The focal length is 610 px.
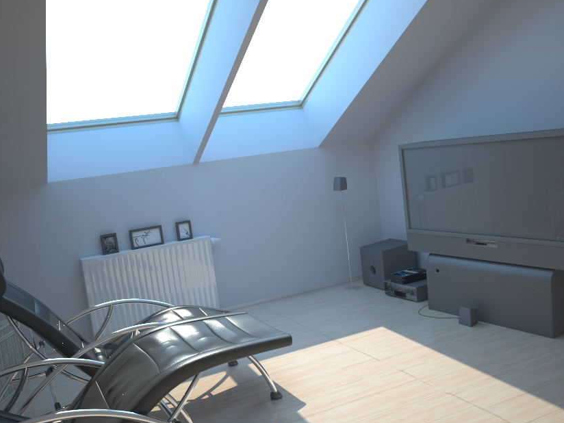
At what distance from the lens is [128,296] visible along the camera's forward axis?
18.0ft

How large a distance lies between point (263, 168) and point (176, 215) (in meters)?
1.01

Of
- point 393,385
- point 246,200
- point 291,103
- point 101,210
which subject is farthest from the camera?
point 291,103

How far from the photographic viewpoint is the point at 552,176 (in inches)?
164

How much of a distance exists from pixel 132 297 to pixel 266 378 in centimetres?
214

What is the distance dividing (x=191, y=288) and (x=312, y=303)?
1192 mm

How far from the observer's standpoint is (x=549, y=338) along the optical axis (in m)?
4.30

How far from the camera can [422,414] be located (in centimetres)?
339

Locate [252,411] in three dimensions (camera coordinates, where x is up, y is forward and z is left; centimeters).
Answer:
(-122, 367, 18)

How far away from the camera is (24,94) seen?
4.06m

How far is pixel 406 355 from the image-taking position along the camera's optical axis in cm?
429

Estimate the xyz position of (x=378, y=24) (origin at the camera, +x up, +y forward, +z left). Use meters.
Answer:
(1.57, 5.16, -0.81)

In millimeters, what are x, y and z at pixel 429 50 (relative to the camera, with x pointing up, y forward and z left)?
(1390, 5287, -1272)

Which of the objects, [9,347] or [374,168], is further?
[374,168]

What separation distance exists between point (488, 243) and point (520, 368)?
114cm

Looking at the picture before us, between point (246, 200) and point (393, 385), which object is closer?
point (393, 385)

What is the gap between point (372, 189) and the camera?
22.1 ft

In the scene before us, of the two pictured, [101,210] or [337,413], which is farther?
[101,210]

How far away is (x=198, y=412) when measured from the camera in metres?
3.75

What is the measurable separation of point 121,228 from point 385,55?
2799 mm

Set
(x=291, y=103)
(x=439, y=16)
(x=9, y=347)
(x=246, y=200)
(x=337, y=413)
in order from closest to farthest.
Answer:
(x=337, y=413), (x=9, y=347), (x=439, y=16), (x=246, y=200), (x=291, y=103)

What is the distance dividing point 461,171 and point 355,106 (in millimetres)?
1401

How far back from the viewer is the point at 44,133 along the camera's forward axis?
4550 mm
